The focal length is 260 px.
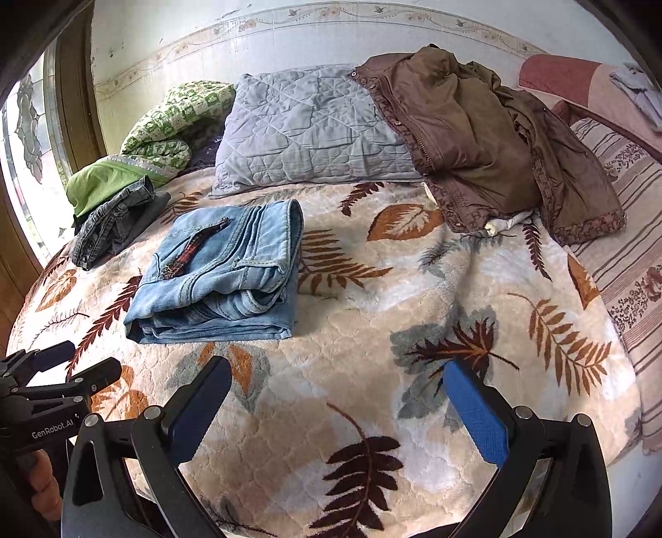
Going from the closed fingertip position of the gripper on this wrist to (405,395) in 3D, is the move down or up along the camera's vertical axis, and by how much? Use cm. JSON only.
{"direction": "down", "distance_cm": 6.1}

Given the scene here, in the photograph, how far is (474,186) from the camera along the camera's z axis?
0.38 metres

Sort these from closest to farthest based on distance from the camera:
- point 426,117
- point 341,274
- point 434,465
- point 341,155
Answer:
1. point 434,465
2. point 341,274
3. point 426,117
4. point 341,155

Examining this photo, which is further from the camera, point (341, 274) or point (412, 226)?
point (412, 226)

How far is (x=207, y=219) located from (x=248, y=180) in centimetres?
23.8

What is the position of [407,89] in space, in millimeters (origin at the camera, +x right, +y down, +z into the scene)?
(145, -393, 391)

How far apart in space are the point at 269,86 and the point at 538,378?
778 mm

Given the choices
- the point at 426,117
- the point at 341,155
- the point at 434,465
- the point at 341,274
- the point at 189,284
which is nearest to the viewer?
the point at 434,465

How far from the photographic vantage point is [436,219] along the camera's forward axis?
0.42 m

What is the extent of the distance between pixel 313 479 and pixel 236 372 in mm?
121

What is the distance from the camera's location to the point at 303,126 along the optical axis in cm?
44.4

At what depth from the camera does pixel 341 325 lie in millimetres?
260

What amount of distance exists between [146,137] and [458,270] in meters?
0.81

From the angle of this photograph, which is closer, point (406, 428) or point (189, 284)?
point (406, 428)

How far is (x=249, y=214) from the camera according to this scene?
31.9 cm

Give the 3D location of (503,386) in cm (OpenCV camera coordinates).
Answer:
(16.6, 10.1, 19.7)

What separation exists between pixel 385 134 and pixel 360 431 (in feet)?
1.58

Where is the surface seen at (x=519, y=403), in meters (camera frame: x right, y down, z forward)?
(0.179, 0.117, 0.180)

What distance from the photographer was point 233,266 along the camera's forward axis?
0.764 feet

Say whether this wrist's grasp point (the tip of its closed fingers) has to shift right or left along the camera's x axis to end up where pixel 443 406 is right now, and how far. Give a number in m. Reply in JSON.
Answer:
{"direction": "right", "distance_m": 0.093}

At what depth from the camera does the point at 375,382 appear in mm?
211

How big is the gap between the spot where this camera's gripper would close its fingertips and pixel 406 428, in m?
0.11

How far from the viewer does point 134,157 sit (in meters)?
0.46

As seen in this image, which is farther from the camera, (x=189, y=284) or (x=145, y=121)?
(x=145, y=121)

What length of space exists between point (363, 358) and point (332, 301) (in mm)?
80

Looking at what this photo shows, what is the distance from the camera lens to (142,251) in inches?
14.74

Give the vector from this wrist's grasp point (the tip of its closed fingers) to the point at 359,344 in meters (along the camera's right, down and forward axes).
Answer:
(0.022, 0.022, 0.111)
